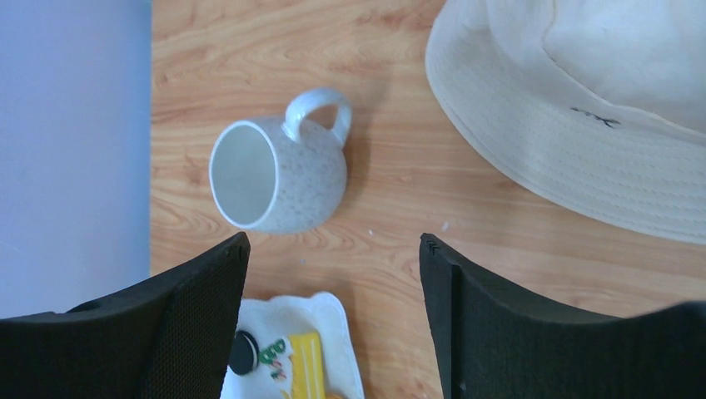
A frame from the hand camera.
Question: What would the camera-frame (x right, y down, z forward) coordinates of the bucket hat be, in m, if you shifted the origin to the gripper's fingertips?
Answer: [0.138, -0.060, 0.051]

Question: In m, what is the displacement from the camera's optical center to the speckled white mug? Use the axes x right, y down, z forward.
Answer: [-0.047, -0.015, 0.239]

